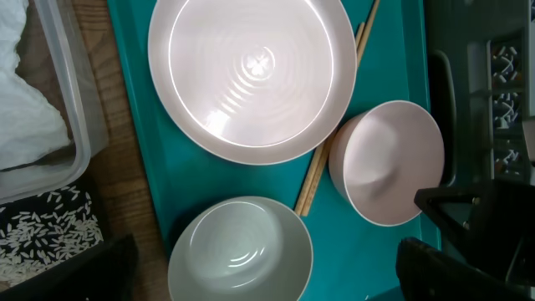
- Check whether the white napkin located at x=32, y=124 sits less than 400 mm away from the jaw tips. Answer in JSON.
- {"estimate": true}
